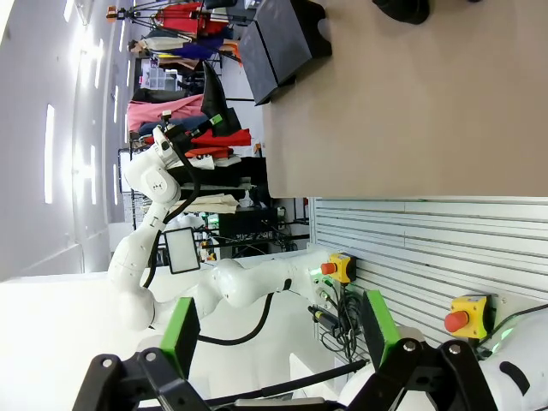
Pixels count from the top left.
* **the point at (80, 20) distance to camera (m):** 3.4
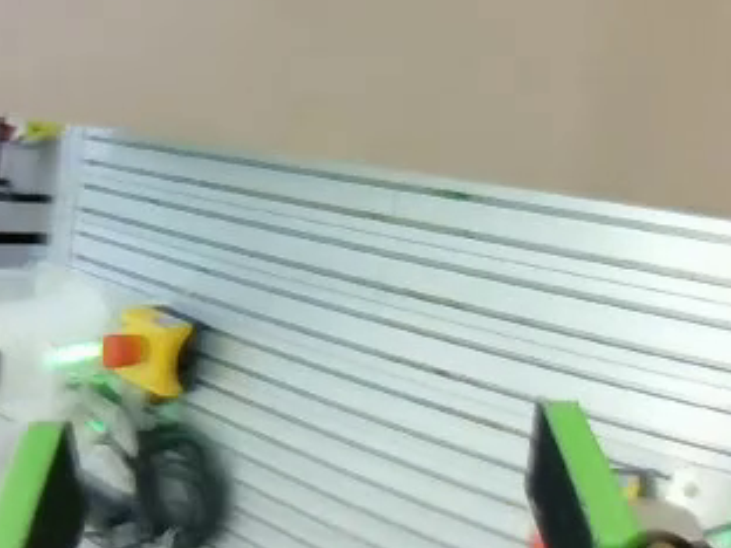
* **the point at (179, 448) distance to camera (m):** 0.9
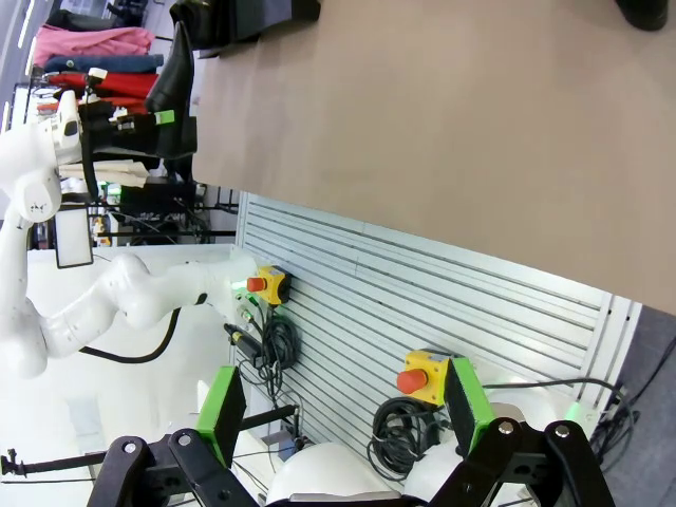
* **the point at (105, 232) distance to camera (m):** 2.7
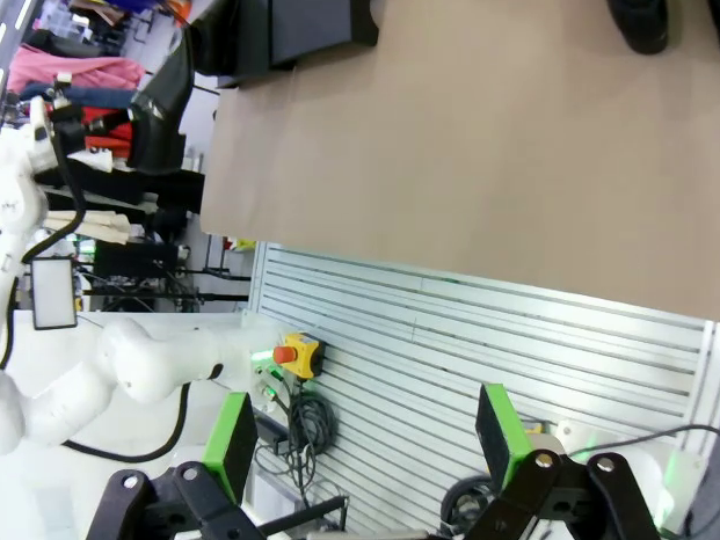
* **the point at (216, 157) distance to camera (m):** 1.0
